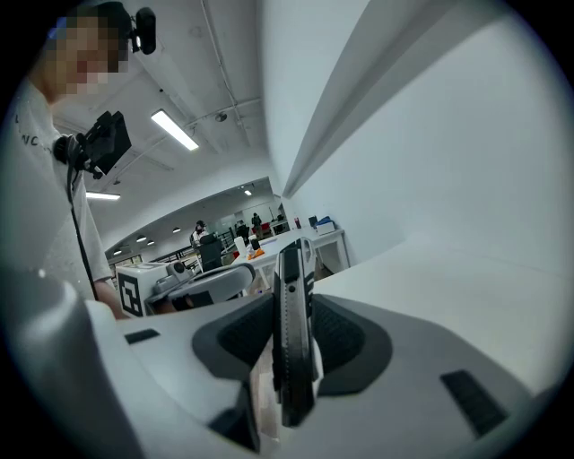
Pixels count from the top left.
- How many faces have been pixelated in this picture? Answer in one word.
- One
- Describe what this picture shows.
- A wide-angle gripper camera looks past a narrow dark tool toward a white wall, with a person in a white shirt on the left and tables and people in the room behind.
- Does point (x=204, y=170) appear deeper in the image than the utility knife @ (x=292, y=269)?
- yes
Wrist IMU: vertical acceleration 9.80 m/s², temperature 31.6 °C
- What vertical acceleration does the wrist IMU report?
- The wrist IMU reports a vertical acceleration of 9.80 m/s².
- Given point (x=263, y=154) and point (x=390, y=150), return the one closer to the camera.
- point (x=390, y=150)
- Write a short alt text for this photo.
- Fisheye view from a gripper holding a slim black and silver tool upright in a white-walled workspace.
